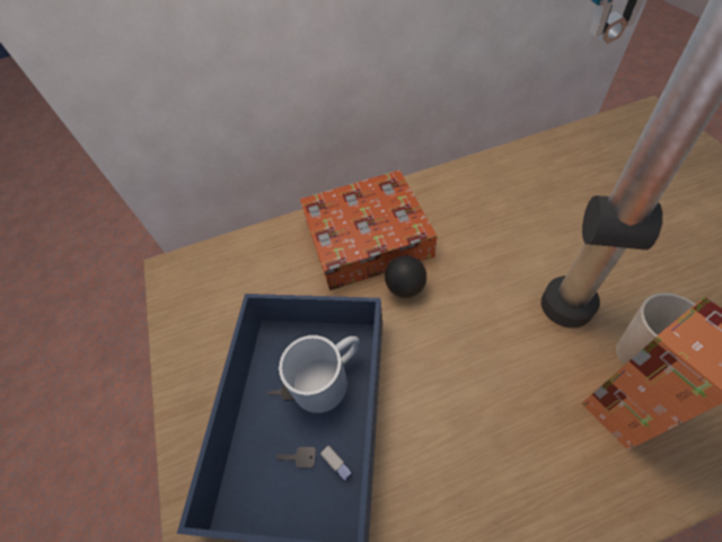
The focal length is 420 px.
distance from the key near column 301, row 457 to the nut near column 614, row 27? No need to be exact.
0.73 m.
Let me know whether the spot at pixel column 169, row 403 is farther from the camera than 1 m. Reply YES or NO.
NO.
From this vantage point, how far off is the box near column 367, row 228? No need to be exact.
0.69 m.
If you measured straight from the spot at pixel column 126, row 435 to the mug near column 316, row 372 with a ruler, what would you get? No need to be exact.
1.05 m.
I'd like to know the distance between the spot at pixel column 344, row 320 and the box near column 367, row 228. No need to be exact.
0.15 m.
